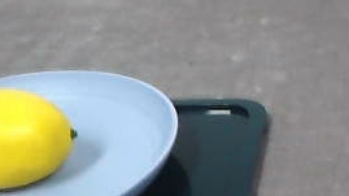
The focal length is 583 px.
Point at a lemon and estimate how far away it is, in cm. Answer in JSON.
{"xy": [1, 135], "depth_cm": 32.1}
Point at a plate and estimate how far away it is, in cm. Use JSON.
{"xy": [121, 147], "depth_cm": 37.5}
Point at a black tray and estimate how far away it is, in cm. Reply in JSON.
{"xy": [212, 180], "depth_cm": 35.2}
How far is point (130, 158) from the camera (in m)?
0.362
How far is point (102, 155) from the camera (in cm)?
37.4
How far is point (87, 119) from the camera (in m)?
0.403
